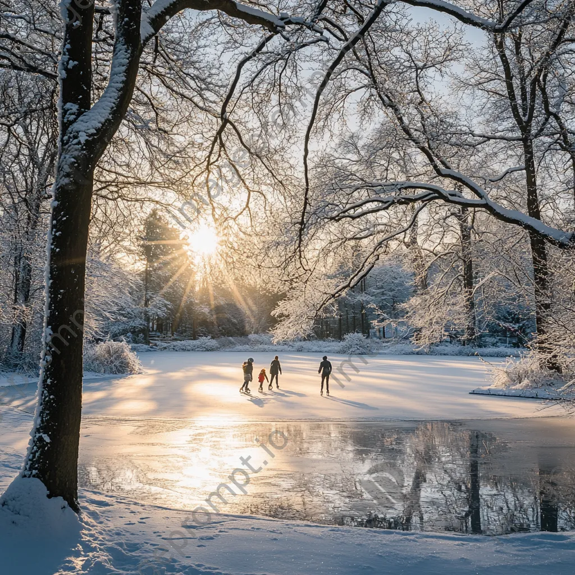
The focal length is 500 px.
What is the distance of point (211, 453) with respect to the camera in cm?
943

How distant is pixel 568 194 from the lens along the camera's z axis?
1550 cm

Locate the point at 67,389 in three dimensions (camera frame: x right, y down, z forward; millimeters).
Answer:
(-2204, 1025, 4977)

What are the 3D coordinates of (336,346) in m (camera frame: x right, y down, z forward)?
(4.32, 5.27, 44.25)

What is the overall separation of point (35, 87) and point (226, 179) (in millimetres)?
4525

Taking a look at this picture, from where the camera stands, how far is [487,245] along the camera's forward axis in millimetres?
15938

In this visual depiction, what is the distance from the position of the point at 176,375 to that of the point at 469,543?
20854mm

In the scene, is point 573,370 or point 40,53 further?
point 573,370

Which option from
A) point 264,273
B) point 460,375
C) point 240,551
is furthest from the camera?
point 460,375

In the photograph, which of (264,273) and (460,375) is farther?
(460,375)

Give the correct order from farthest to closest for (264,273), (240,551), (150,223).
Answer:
1. (150,223)
2. (264,273)
3. (240,551)

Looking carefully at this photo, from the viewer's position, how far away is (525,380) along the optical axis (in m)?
17.9

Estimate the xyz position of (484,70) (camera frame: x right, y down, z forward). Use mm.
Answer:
(5639, -6200, 14219)

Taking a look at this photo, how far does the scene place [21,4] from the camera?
8.41 m

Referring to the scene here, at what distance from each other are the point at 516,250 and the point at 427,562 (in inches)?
564

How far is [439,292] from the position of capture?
52.5ft

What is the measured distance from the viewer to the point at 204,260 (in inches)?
357

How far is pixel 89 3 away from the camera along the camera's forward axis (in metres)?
5.21

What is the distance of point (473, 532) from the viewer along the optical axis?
566cm

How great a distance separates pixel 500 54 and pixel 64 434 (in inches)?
612

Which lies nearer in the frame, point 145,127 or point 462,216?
point 145,127

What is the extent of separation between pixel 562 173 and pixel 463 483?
1050 centimetres

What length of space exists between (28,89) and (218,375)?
16533 millimetres
